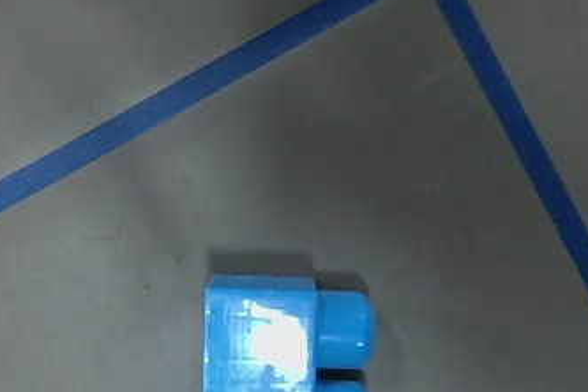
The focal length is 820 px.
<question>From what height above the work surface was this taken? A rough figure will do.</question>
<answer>296 millimeters</answer>
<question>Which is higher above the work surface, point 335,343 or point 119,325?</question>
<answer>point 335,343</answer>
